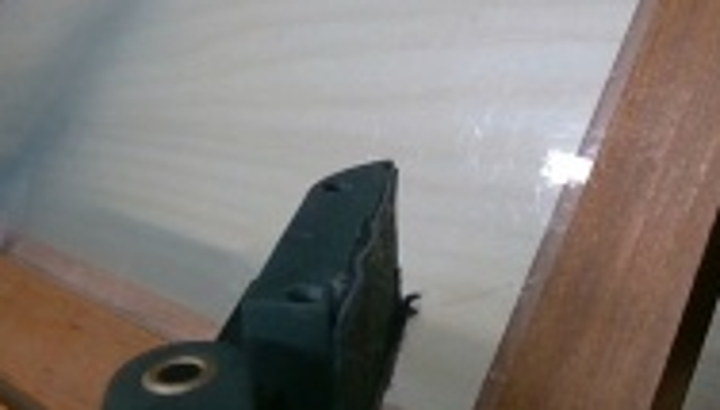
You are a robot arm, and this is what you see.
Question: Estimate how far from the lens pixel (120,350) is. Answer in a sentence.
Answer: That's 13.1 cm.

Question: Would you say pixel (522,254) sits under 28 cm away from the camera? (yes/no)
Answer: Yes.

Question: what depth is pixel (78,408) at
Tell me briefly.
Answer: About 12.7 cm.

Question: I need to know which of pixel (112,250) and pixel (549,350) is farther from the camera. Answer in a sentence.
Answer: Pixel (112,250) is the farther one.

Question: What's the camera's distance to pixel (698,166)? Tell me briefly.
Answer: 8.3 cm, roughly.

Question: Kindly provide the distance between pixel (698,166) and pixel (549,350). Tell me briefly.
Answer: About 2.5 cm, straight-line.

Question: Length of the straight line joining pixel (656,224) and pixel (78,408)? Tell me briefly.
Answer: Just about 8.7 cm.

